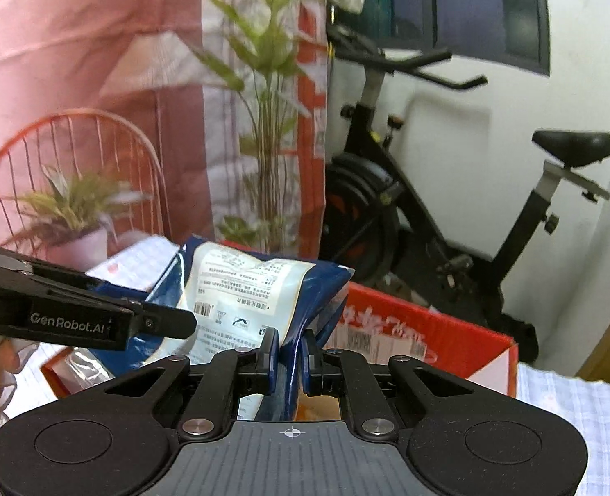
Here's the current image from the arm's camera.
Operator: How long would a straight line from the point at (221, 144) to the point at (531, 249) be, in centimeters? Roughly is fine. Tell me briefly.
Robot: Roughly 104 centimetres in a straight line.
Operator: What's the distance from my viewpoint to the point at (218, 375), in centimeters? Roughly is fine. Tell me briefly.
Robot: It's roughly 8 centimetres from the lens.
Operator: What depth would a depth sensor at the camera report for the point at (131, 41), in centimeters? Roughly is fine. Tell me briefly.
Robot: It's roughly 41 centimetres from the lens.
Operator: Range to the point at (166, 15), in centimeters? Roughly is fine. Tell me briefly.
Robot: 43 centimetres or so.
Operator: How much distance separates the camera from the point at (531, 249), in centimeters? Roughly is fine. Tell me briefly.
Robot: It's roughly 86 centimetres from the lens.
